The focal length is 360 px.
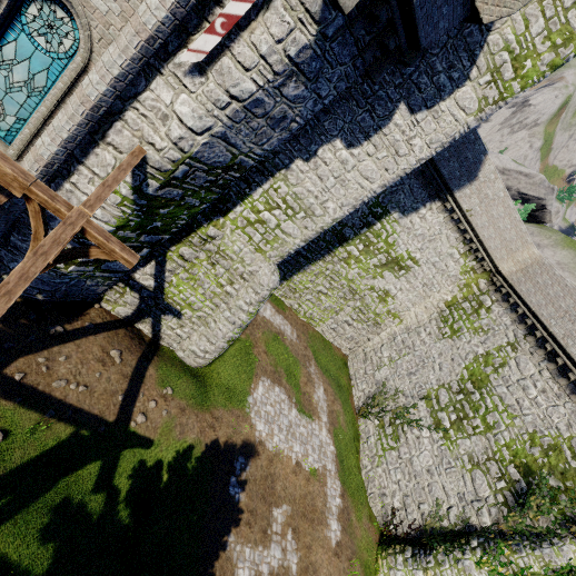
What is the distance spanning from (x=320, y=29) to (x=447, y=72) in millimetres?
5479

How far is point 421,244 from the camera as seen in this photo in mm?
24537

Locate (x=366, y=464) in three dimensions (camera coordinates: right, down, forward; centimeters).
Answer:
(510, 1149, 2424)

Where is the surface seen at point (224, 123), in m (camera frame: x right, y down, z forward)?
(-1.57, -4.02, 8.43)

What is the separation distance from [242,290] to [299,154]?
237 inches

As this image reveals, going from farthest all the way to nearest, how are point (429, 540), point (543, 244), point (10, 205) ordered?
point (543, 244), point (429, 540), point (10, 205)

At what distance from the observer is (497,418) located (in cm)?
2079

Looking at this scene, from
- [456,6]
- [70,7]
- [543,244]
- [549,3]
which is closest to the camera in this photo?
[70,7]

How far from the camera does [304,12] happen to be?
6901mm

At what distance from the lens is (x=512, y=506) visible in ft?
59.2

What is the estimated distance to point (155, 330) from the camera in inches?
609

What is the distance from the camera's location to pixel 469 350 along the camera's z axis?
24126 millimetres

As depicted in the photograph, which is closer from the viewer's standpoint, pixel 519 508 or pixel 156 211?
pixel 156 211

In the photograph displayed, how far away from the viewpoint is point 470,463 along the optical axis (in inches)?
803

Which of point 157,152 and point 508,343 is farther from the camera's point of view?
point 508,343

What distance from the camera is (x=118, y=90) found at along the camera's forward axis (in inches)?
288

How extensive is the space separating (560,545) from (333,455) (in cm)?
1047

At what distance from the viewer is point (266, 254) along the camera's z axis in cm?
1474

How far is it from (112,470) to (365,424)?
60.8 feet

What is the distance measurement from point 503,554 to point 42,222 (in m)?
21.6

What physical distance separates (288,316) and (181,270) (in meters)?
12.0

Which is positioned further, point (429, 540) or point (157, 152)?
point (429, 540)

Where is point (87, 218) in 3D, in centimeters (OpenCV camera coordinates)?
(-348, -121, 600)
